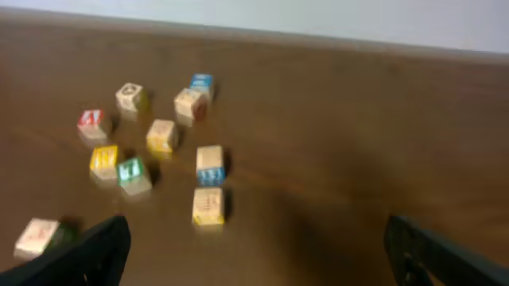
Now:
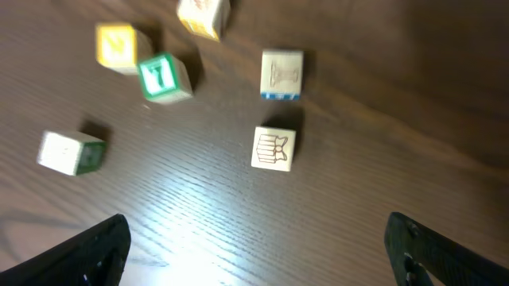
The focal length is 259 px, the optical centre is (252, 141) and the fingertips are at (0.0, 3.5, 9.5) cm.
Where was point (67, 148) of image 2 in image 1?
[45, 228]
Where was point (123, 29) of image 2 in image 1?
[111, 147]
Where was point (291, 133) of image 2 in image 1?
[219, 189]
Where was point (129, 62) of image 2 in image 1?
[110, 165]
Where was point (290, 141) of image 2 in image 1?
[219, 193]
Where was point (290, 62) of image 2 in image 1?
[214, 150]
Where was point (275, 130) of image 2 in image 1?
[207, 188]
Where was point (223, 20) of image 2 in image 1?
[175, 141]
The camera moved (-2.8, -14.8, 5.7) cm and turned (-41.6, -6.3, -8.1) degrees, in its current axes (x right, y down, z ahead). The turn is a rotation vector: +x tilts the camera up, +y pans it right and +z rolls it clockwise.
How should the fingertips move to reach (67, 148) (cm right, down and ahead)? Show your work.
In image 1: (45, 228)
Lens distortion: small
Without the rotation = (45, 228) rotated by (41.6, 6.3, 8.1) degrees = (80, 3)
Parallax in y = 3 - 148 = -145 px
Pixels from centre = 3 - 141 = -138 px
Depth = (focal length · move down - pixels from centre · move ahead) / parallax = (259 · (-14.8) - (-138) · 5.7) / (-145) = (-3833.2 - (-786.6)) / (-145) = -3046.6 / (-145) = 21.0 cm
Right of the camera ≈ -15.2 cm
Down from the camera ≈ 0.5 cm
From the fingertips = (right, down, depth) - fingertips = (-15.2, 0.5, 21.0) - (0.0, 3.5, 9.5) = (-15.2, -3.0, 11.5) cm
Between the fingers? no
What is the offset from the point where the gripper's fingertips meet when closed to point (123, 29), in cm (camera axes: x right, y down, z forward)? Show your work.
In image 1: (111, 147)
Lens distortion: small
Without the rotation = (111, 147) rotated by (41.6, 6.3, 8.1) degrees = (124, -98)
Parallax in y = -98 - 29 = -127 px
Pixels from centre = -98 - 141 = -239 px
Depth = (focal length · move down - pixels from centre · move ahead) / parallax = (259 · (-14.8) - (-239) · 5.7) / (-127) = (-3833.2 - (-1362.3)) / (-127) = -2470.9 / (-127) = 19.5 cm
Right of the camera = (x - centre x) · depth / focal length = (123 - 252) · 19.5 / 259 = -9.7 cm
Down from the camera = (y - centre y) · depth / focal length = (29 - 141) · 19.5 / 259 = -8.4 cm
From the fingertips = (right, down, depth) - fingertips = (-9.7, -8.4, 19.5) - (0.0, 3.5, 9.5) = (-9.7, -11.9, 10.0) cm
Between the fingers? no
